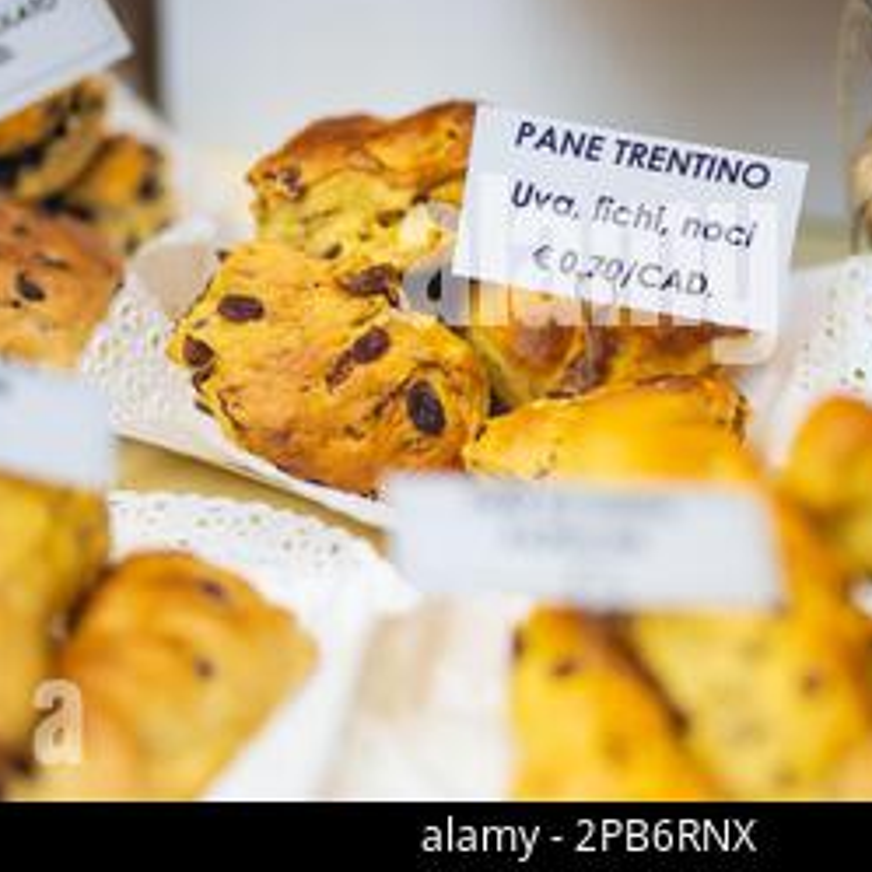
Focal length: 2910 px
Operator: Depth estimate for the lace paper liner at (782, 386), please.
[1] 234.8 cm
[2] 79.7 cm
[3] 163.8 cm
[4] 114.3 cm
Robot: 2
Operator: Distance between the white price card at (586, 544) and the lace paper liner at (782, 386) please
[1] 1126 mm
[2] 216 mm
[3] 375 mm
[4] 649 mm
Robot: 2
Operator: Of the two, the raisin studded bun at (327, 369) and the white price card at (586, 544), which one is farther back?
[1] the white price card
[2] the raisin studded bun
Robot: 2
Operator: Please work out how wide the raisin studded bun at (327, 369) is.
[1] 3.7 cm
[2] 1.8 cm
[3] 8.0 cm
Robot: 3
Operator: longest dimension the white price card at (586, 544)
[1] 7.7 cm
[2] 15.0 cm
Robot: 1
